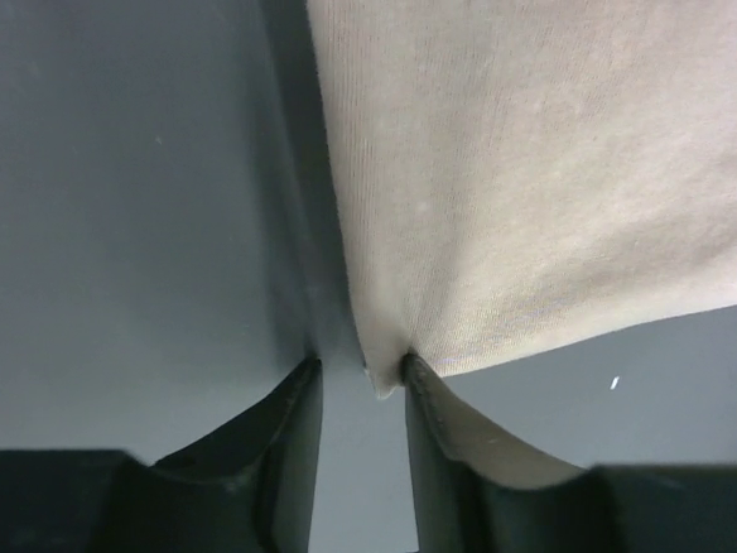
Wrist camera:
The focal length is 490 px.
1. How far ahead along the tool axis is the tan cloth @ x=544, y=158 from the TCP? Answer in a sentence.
The approach-axis offset between the TCP and the tan cloth @ x=544, y=158 is 2.6 cm.
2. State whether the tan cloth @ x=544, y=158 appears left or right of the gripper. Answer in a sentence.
Relative to the end effector, the tan cloth @ x=544, y=158 falls on the right.
